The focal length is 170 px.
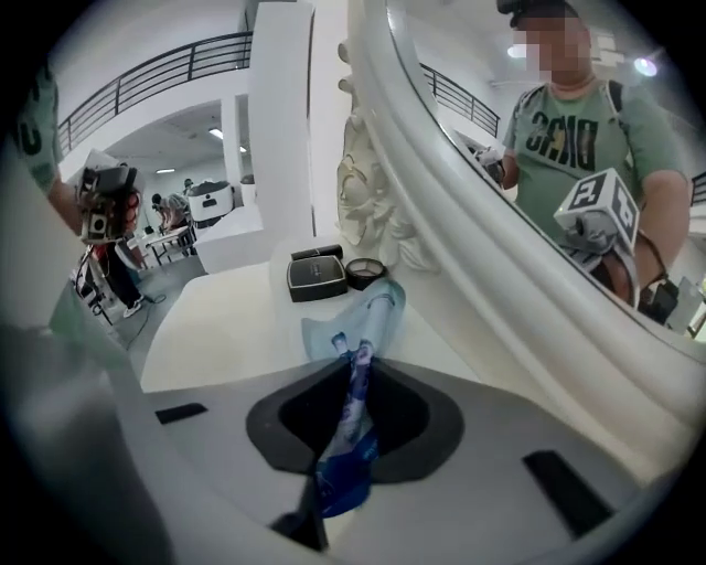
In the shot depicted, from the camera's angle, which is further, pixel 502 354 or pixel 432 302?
pixel 432 302

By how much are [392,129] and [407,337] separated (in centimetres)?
16.9

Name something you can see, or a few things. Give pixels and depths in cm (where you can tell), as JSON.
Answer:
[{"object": "black compact", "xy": [313, 274], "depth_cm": 18.9}, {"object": "round pan", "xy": [365, 269], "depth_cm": 20.1}, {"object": "blue sachet", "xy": [374, 312]}]

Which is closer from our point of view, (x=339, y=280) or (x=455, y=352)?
(x=455, y=352)

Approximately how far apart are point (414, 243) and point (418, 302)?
0.055 meters

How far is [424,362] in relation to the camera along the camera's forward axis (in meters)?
0.109

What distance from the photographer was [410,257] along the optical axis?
148 millimetres

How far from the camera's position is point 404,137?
9.7cm

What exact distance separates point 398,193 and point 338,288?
0.368ft

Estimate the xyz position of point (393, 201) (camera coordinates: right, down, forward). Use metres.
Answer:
(0.037, -0.075, 0.153)

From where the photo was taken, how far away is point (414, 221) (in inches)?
4.52

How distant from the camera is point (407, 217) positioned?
0.450ft

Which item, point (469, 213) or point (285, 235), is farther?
point (285, 235)

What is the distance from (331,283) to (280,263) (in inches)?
4.47

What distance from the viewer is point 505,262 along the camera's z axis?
64 mm

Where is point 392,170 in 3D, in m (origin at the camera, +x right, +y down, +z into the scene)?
(0.030, -0.088, 0.121)

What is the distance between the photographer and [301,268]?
198mm

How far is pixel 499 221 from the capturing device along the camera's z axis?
0.066 meters
